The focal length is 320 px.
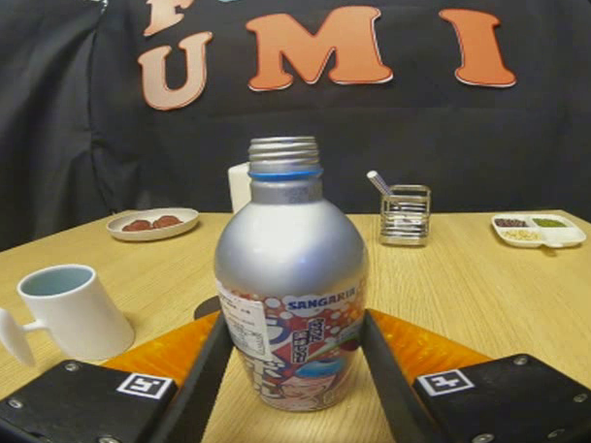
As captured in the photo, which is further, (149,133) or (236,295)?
(149,133)

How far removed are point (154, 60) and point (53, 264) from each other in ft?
2.478

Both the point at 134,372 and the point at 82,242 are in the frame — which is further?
the point at 82,242

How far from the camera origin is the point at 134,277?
0.411 meters

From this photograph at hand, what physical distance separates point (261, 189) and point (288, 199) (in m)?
0.011

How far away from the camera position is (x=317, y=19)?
66.2cm

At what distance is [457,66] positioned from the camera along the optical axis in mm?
623

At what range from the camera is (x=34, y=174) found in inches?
29.28

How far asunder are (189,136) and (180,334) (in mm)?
863

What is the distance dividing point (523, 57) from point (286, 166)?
879 mm

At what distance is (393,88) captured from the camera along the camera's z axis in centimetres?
68.7

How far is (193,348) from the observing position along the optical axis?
11.1cm

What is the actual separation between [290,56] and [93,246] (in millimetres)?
703

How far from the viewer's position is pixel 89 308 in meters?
0.204

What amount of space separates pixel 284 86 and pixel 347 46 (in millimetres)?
206

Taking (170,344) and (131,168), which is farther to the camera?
(131,168)

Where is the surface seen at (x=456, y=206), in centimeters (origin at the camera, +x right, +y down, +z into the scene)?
(41.7, -3.9, 74.9)

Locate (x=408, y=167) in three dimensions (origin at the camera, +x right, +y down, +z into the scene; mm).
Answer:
(282, -153, 749)

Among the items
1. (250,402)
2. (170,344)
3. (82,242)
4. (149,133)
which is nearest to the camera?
(170,344)

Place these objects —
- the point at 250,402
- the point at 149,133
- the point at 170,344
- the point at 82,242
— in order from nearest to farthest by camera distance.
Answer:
the point at 170,344 < the point at 250,402 < the point at 82,242 < the point at 149,133

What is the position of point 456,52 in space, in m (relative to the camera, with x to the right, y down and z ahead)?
(0.408, -0.475, 0.609)

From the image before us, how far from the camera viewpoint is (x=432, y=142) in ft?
2.330

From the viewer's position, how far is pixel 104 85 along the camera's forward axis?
84.4 centimetres
